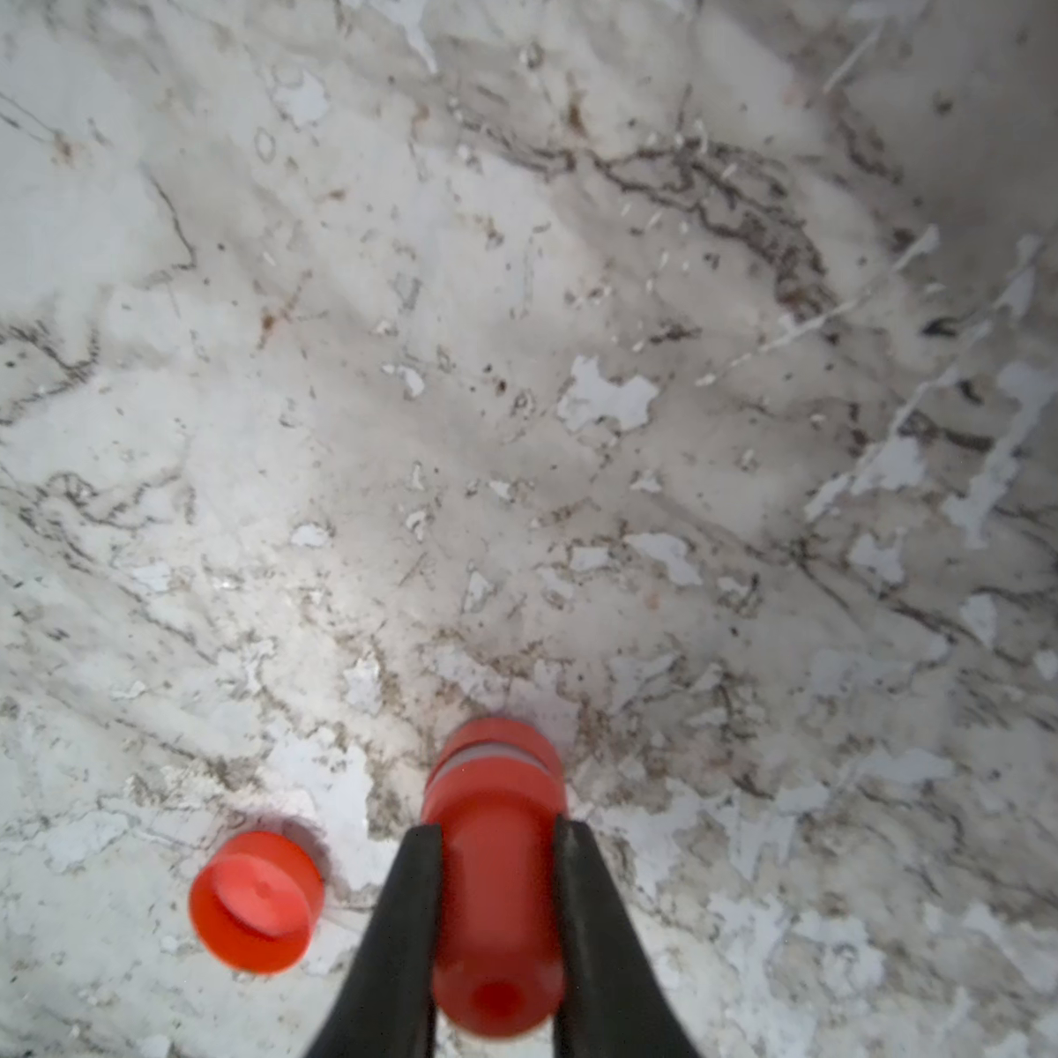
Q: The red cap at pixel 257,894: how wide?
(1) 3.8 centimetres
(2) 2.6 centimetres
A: 2
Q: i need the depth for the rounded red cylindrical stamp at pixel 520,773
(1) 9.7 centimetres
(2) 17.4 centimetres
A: 1
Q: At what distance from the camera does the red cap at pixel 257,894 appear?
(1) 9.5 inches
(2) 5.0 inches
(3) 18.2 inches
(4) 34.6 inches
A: 2
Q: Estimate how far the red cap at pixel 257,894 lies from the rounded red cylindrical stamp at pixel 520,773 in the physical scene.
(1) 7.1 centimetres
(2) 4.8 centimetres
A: 1
